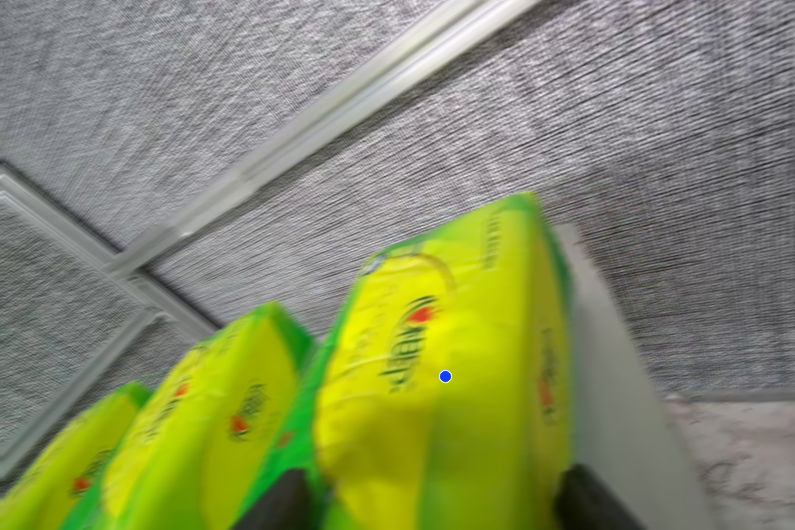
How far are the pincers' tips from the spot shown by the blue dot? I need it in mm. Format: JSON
{"estimate_mm": 29}
